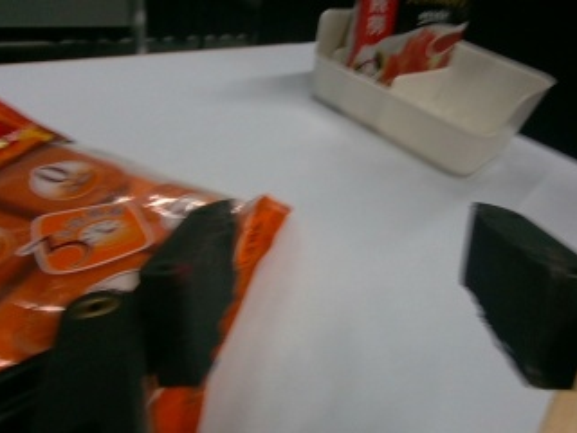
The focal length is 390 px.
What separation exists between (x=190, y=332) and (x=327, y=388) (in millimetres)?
136

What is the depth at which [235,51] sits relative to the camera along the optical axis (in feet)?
1.786

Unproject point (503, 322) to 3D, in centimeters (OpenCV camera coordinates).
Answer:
(4.7, 2.3, 8.1)

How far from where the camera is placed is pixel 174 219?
0.227 m

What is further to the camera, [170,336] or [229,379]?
[229,379]

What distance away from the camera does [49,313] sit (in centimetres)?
17.1

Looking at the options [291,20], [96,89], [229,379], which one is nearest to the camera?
[229,379]

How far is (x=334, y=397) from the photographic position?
7.24 inches

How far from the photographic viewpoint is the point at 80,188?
0.234 metres

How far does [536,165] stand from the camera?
1.453 feet

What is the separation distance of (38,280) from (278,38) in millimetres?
1512

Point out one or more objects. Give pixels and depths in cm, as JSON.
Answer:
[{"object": "white bin", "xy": [464, 136], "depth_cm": 34.5}, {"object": "orange snack packet", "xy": [49, 235], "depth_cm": 20.2}]

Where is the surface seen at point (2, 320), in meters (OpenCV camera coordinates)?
(-0.119, 0.043, 0.171)

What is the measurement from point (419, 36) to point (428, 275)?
270 millimetres

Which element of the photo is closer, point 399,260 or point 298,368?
point 298,368

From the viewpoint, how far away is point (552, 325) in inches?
2.66

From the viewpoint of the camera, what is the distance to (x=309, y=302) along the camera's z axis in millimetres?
227
